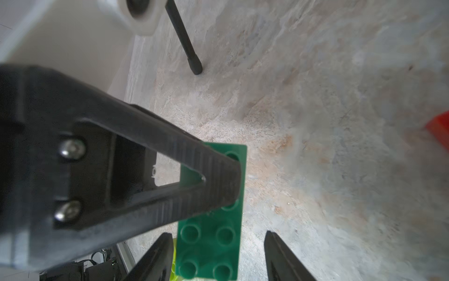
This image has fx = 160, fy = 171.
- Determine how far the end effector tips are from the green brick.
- 1.5cm
